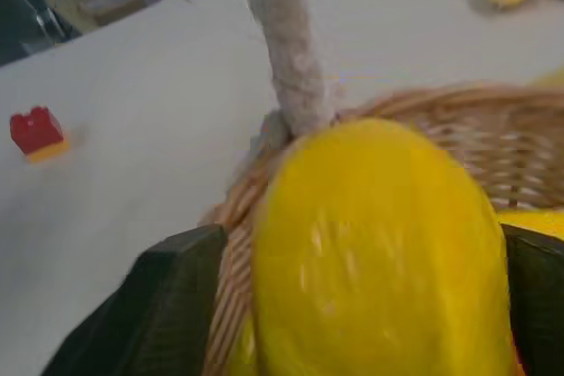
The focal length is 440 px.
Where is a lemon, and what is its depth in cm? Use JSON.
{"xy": [382, 306], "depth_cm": 6.9}
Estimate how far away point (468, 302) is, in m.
0.073
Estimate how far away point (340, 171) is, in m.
0.079
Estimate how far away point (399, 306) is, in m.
0.069
